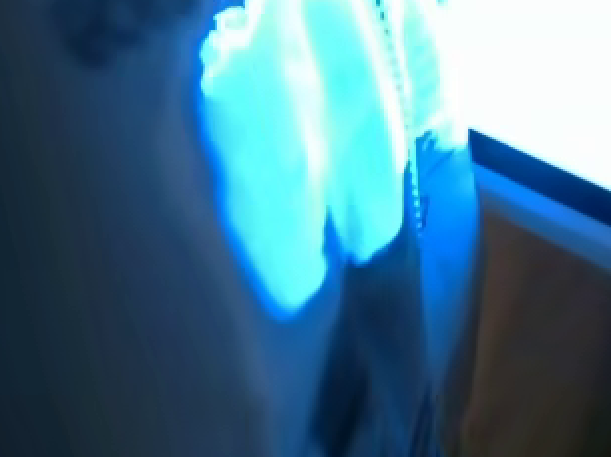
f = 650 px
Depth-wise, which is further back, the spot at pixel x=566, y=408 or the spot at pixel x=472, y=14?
The spot at pixel x=566, y=408

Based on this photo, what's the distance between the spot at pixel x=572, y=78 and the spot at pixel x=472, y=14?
2.6 cm

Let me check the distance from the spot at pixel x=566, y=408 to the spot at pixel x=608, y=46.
11.6 cm

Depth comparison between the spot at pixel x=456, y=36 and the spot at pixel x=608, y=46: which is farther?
The spot at pixel x=456, y=36

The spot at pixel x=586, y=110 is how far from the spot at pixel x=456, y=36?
3.2 cm

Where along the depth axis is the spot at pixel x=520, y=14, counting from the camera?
12.0 cm

